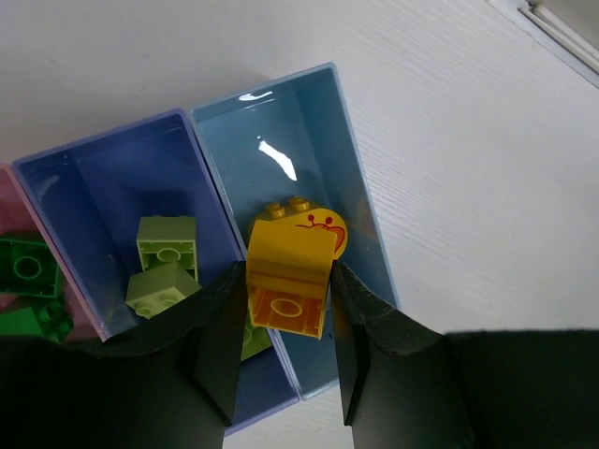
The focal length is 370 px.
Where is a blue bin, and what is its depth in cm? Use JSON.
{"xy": [277, 142], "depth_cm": 24.4}
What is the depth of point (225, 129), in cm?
23.3
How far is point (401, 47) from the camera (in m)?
0.256
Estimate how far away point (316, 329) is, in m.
0.150
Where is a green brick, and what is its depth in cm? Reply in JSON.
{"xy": [165, 238], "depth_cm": 20.5}
